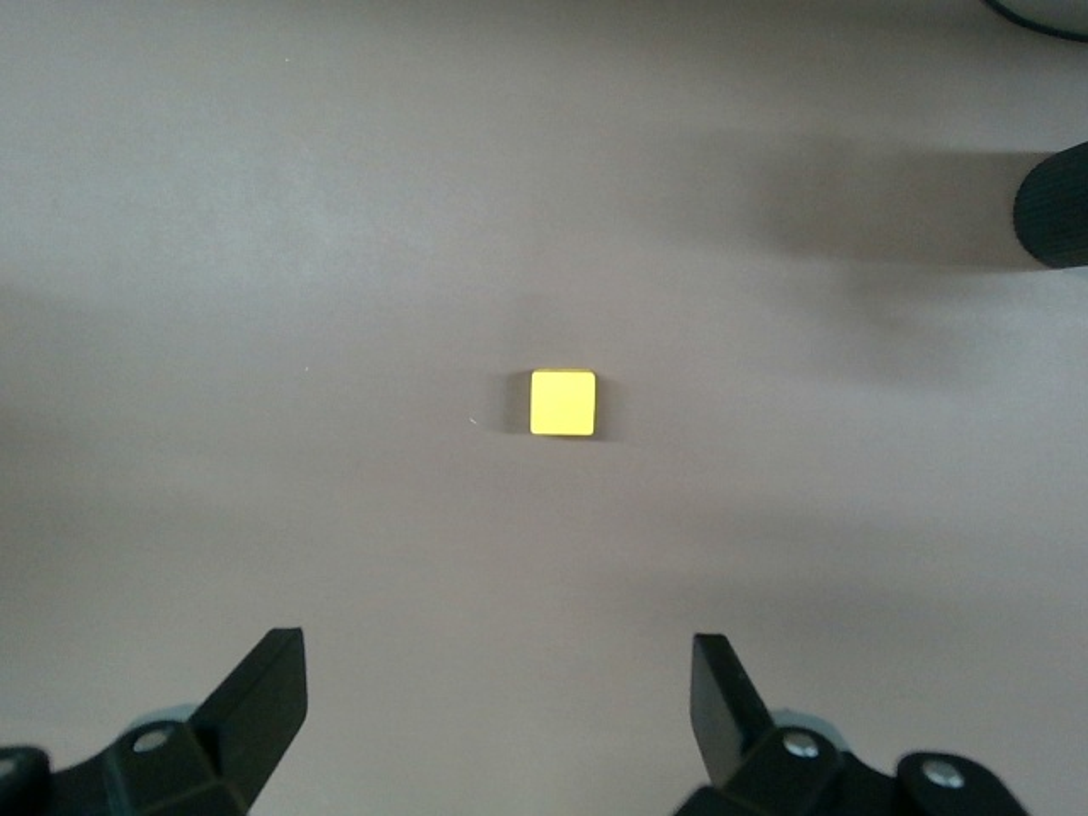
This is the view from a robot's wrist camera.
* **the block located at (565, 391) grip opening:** 5.1 centimeters
